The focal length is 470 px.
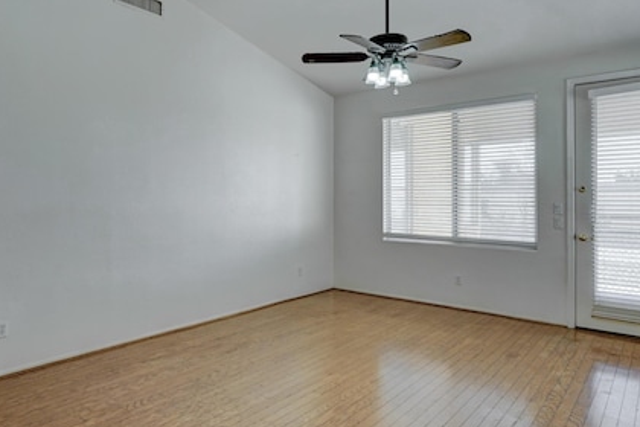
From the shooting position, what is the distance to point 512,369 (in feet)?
12.4

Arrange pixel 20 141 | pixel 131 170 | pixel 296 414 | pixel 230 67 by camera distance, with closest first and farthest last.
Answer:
pixel 296 414, pixel 20 141, pixel 131 170, pixel 230 67

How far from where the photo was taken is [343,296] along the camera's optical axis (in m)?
6.40

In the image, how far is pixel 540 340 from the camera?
14.8ft

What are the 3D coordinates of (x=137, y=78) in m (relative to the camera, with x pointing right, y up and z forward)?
(-1.73, 1.28, 4.29)

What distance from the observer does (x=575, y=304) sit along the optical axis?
489 cm

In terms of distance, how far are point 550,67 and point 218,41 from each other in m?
3.56

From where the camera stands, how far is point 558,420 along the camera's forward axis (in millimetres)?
2949

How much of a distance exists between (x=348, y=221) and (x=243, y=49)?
2.76 metres

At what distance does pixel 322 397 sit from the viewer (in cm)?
322

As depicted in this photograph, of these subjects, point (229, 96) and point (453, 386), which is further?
point (229, 96)

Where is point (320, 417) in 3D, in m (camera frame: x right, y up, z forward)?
(0.00, -1.26, 2.94)

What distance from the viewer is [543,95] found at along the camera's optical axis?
502 cm

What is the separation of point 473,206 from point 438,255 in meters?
0.74

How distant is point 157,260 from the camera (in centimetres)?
450

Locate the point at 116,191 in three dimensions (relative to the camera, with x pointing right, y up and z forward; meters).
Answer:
(-1.85, 0.20, 4.15)

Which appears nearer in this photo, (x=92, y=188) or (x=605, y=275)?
(x=92, y=188)

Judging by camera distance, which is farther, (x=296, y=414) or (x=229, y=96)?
(x=229, y=96)

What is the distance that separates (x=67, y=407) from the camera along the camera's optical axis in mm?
2995

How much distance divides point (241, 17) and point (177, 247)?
253 cm

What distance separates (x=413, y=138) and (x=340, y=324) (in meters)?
2.57

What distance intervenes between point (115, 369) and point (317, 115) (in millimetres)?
4180

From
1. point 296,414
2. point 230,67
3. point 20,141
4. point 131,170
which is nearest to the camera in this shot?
point 296,414
